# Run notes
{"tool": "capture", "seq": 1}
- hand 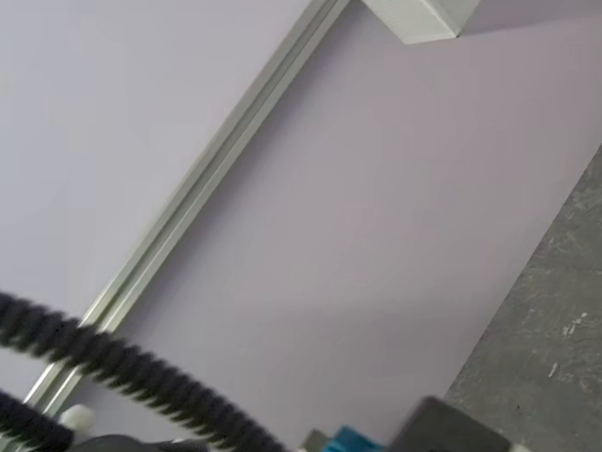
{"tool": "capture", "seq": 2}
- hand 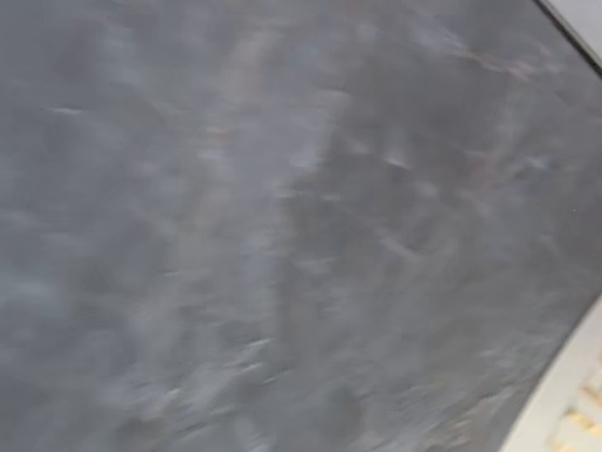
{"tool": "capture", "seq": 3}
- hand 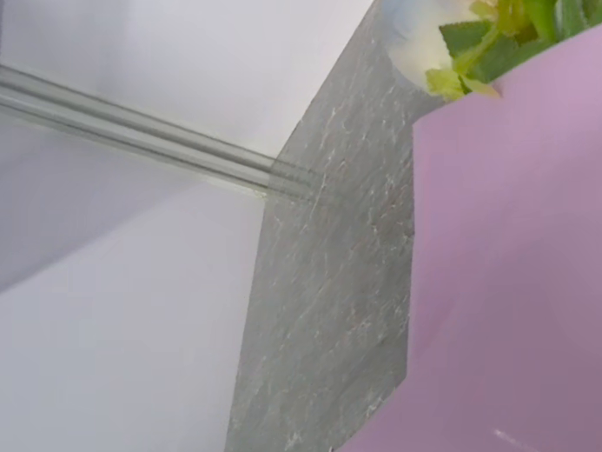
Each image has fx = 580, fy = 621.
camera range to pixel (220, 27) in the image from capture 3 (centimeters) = 61.0
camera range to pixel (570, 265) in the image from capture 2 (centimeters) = 12.1
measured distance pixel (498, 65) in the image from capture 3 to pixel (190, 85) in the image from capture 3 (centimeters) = 56.0
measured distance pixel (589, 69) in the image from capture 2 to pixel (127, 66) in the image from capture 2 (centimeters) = 11.2
